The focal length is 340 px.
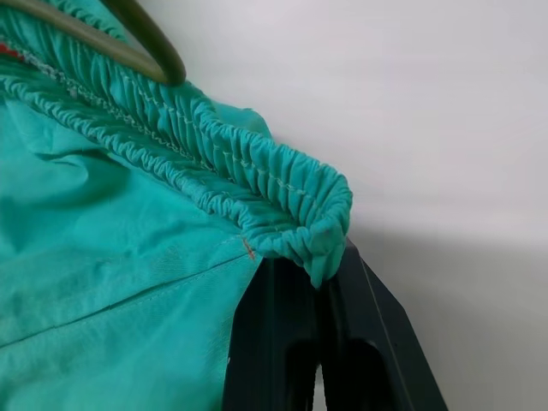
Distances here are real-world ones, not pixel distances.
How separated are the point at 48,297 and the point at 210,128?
9.7 cm

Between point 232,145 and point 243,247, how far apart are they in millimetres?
34

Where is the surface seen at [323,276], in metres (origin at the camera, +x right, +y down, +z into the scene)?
(0.011, 0.014, 0.067)

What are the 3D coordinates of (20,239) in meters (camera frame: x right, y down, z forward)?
(-0.101, 0.014, 0.136)

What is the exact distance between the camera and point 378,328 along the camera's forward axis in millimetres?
61

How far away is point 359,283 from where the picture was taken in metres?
0.066

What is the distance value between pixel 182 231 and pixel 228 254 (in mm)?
18

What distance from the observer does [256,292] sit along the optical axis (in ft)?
0.212

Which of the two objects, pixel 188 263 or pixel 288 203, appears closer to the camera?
pixel 288 203

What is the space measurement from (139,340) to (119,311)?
0.041 ft

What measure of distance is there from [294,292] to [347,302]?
0.010 metres

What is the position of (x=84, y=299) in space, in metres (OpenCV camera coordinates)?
(-0.067, 0.034, 0.121)

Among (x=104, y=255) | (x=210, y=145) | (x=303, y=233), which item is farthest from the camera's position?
(x=104, y=255)

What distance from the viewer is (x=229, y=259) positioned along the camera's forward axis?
0.105 meters

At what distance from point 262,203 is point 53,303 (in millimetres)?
98

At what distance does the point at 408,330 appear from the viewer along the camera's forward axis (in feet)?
0.201

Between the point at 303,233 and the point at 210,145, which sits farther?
the point at 210,145

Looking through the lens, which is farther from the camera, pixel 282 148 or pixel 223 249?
pixel 223 249

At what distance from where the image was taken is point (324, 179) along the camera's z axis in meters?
0.072

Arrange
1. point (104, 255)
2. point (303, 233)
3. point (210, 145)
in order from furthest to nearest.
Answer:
point (104, 255)
point (210, 145)
point (303, 233)

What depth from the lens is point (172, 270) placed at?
4.35 inches

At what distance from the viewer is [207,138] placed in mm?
87

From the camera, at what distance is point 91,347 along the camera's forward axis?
4.59 inches
